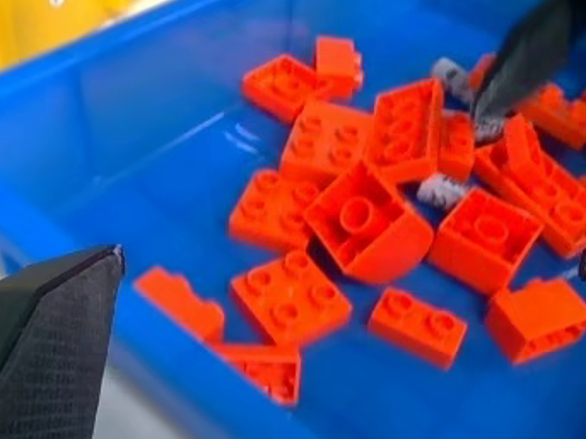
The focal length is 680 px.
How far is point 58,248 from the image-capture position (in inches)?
6.47

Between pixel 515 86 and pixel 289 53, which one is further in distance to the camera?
pixel 289 53

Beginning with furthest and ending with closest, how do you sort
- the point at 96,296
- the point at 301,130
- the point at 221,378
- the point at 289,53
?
1. the point at 289,53
2. the point at 301,130
3. the point at 221,378
4. the point at 96,296

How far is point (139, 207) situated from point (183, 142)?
0.041 metres

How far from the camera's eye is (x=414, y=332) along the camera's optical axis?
22.1 centimetres

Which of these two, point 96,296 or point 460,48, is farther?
point 460,48

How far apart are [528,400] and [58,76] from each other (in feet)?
0.606

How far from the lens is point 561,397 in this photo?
220 mm

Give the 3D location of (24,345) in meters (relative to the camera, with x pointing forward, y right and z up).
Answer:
(0.068, -0.027, -0.013)

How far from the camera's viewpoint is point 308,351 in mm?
221

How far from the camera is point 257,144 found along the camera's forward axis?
28.8 cm

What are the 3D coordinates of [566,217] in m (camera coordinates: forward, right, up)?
(0.267, 0.108, 0.001)

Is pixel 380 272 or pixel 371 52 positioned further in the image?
pixel 371 52

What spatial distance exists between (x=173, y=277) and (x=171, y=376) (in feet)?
0.242

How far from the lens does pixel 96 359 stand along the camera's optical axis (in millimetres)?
89

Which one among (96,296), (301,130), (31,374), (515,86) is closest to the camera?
(31,374)

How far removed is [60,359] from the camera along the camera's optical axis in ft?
0.251

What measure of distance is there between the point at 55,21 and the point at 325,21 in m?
0.127

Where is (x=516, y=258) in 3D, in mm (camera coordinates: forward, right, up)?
(237, 78, -14)

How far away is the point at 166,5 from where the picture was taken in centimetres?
24.9

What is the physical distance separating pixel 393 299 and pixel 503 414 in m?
0.049

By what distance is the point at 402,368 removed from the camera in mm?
221

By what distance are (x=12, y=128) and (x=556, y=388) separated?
0.195m
